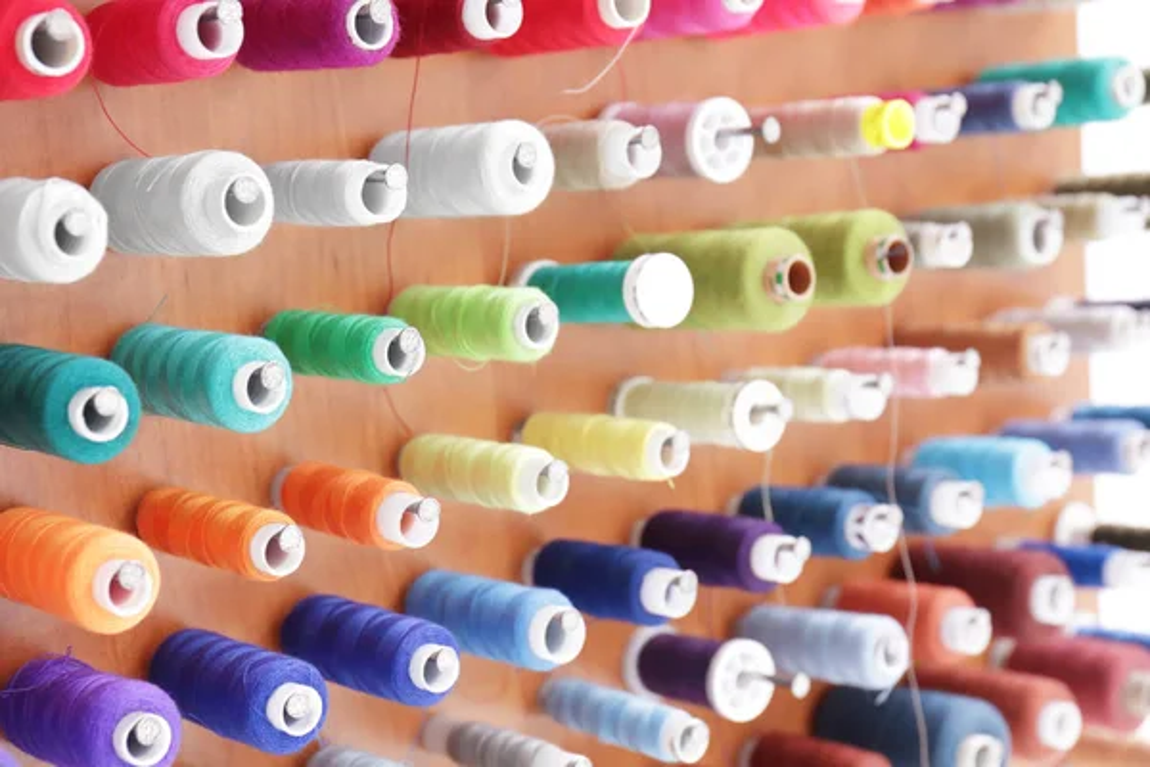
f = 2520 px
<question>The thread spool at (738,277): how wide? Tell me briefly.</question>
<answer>Roughly 0.036 m.</answer>
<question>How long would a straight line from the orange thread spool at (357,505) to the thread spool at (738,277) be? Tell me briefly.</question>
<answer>Around 0.163 m.</answer>
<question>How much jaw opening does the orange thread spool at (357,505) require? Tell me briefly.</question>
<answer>Best guess: 0.022 m.</answer>
